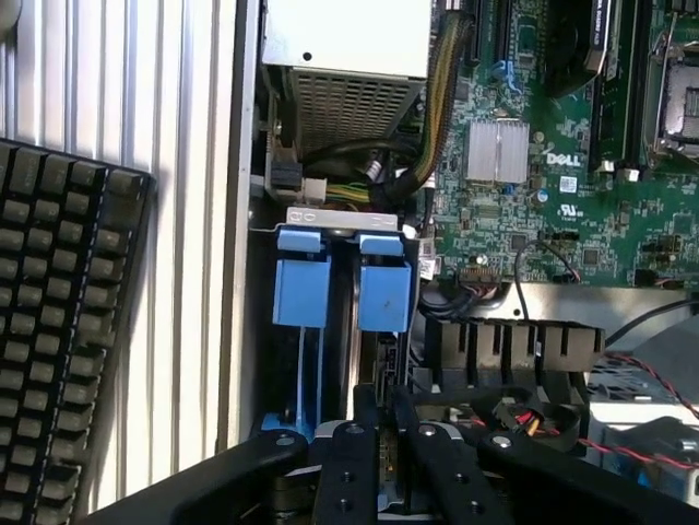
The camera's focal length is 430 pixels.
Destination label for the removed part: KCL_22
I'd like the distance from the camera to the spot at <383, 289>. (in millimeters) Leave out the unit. 175
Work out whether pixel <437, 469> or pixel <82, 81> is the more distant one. pixel <82, 81>
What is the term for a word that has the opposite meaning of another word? An antonym
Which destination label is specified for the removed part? KCL_22
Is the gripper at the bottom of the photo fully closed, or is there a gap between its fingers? There is a narrow gap, so it is slightly open
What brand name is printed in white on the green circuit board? DELL
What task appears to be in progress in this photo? Servicing the inside of a computer
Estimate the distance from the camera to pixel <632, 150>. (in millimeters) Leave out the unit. 316
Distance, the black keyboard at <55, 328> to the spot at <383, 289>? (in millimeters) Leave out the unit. 245
